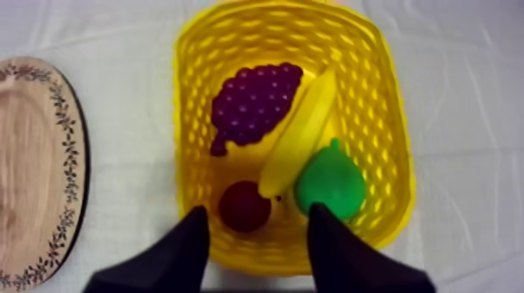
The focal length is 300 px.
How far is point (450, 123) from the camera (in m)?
0.347
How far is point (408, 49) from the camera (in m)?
0.360
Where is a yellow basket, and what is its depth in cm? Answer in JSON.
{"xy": [189, 117], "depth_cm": 23.0}
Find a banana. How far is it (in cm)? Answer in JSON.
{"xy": [300, 132], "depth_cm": 28.6}
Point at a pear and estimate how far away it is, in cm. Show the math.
Pixel: (331, 183)
Edge pixels: (308, 161), (351, 218)
Size in the image = √((351 − 308)² + (218 − 161)²) = 71 px
Actual size ≈ 6.6 cm
Distance = focal length × actual size / size in the image = 300 × 6.6 / 71 = 27.9 cm
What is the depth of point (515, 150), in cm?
35.5
